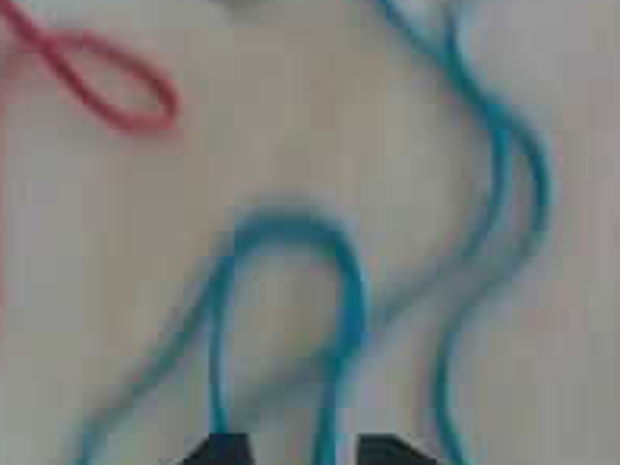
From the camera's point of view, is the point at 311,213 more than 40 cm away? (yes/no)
no
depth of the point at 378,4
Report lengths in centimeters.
20.9 cm.
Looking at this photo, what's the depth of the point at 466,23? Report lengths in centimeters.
20.9 cm or so.
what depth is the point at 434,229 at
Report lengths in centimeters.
Roughly 19.5 cm.
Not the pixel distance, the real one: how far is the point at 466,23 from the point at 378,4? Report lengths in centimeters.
Estimated: 1.8 cm.
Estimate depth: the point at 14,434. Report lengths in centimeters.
I'd estimate 17.5 cm.
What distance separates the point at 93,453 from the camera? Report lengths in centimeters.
Looks like 17.6 cm.
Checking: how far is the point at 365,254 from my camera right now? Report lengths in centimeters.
About 19.2 cm from the camera.
